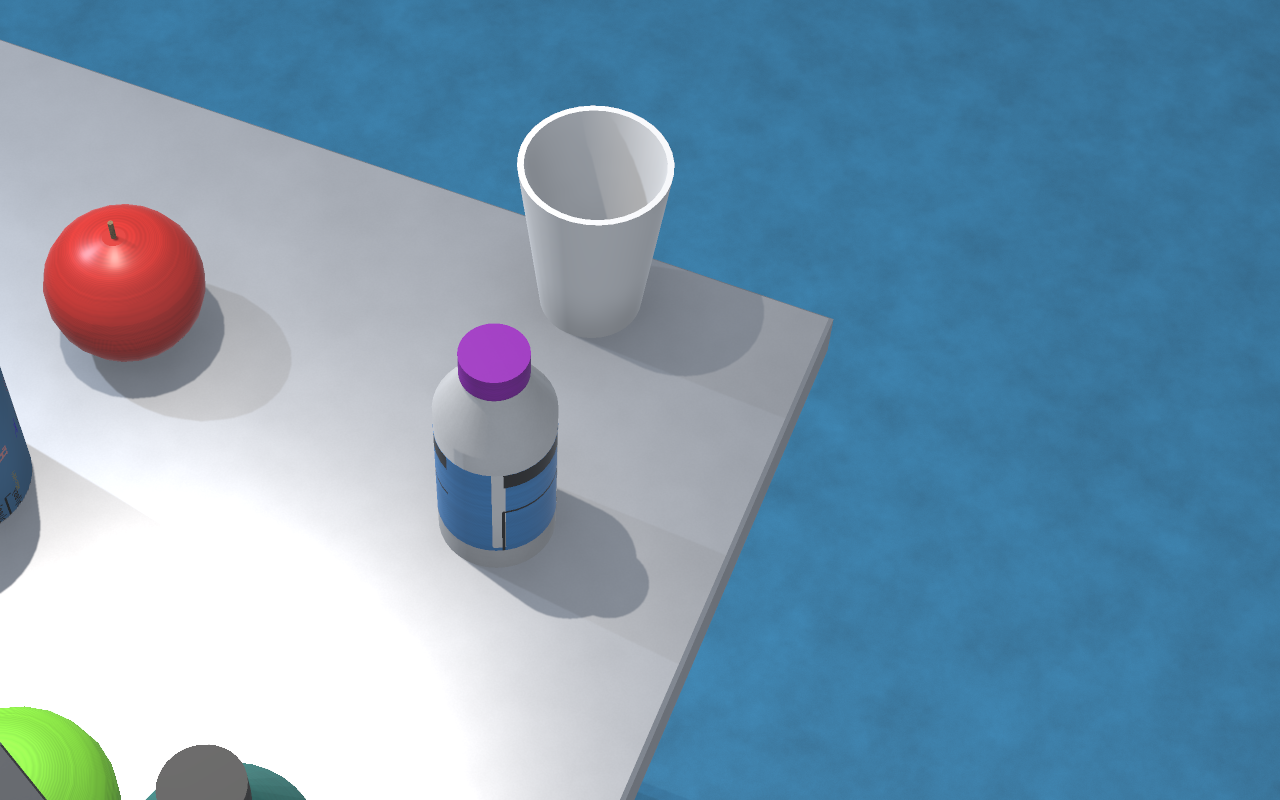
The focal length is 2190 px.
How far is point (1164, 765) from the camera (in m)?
1.909
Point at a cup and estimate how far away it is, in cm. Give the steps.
Position in the image: (593, 185)
Opposite edges: (585, 106), (623, 328)
Apparent size = √((623 - 585)² + (328 - 106)²) = 225 px
Physical size ≈ 11.0 cm
Depth = focal length · physical size / apparent size = 2190 · 11.0 / 225 = 107.1 cm
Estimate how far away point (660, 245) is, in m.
2.215
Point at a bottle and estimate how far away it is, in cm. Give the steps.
Position in the image: (495, 450)
Opposite edges: (434, 445), (557, 445)
Apparent size = 557 - 434 = 123 px
Physical size ≈ 5.2 cm
Depth = focal length · physical size / apparent size = 2190 · 5.2 / 123 = 92.6 cm
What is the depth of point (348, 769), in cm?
92.2
